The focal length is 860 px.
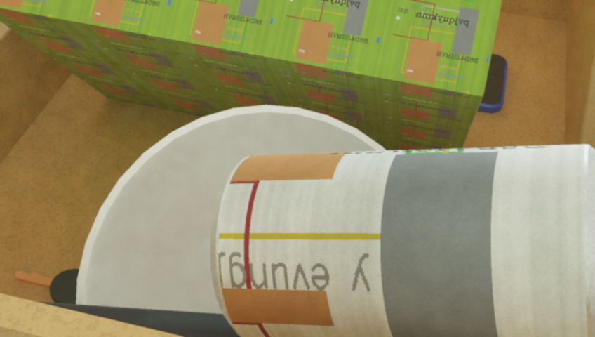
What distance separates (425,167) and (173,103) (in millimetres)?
371

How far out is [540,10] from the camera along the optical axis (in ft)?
2.52

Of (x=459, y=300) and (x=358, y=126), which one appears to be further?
(x=358, y=126)

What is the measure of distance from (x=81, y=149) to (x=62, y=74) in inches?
3.26

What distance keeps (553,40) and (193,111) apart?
329 mm

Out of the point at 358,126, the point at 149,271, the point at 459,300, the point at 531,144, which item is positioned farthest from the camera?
the point at 531,144

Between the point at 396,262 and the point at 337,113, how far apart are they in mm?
272

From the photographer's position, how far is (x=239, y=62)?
450mm

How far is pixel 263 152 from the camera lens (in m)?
0.41

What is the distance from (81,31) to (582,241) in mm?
309

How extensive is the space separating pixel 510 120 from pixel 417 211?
0.42 meters

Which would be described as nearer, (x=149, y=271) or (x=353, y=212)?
(x=353, y=212)

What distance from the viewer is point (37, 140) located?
610 millimetres

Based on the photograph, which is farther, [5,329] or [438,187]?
[438,187]

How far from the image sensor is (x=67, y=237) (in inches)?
21.28

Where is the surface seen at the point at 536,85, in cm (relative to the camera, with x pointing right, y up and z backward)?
(19.3, 6.7, -69.4)

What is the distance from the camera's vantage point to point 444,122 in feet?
1.58

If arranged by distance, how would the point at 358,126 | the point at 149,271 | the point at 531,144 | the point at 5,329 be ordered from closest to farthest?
the point at 5,329 → the point at 149,271 → the point at 358,126 → the point at 531,144

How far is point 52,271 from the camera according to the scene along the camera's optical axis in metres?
0.52

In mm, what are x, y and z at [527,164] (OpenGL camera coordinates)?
(69, 1, -257)

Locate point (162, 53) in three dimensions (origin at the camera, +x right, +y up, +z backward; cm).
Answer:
(-7.3, 6.3, -46.6)

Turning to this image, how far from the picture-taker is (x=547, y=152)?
261 mm

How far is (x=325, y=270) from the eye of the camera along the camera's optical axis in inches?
10.39
